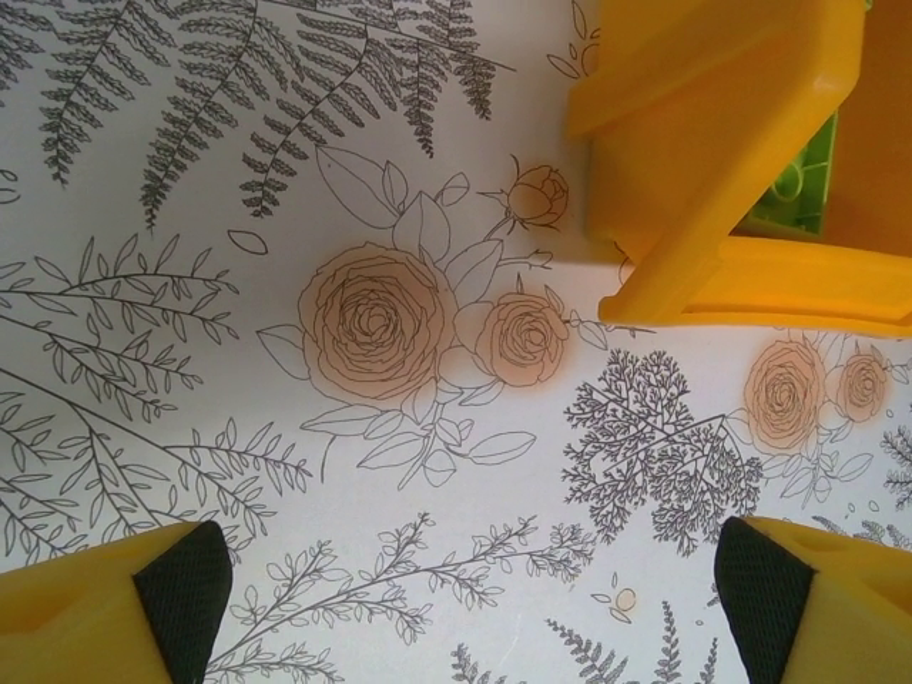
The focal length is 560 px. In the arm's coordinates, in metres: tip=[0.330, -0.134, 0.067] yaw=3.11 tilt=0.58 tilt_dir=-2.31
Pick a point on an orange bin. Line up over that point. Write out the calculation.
Orange bin: at (707, 93)
Where the gripper would land: (389, 474)
Gap right in the picture ≈ 0.051 m
Gap up in the picture ≈ 0.082 m
Picture right, in the arm's axes = (cos(yaw), sin(yaw)) = (cos(3.11), sin(3.11)) = (-1.000, 0.032)
Picture up, in the arm's axes = (-sin(yaw), cos(yaw)) = (-0.032, -1.000)
Move = gap right * picture right + gap up * picture up = 0.051 * (-1.000, 0.032) + 0.082 * (-0.032, -1.000) = (-0.054, -0.080) m
Goal = tip + move = (0.330, -0.134) + (-0.054, -0.080) = (0.276, -0.214) m
Length of the move = sqrt((-0.054)^2 + (-0.080)^2) = 0.097 m
Lined up to begin with (within 0.02 m)? 0.097 >= 0.02, so no
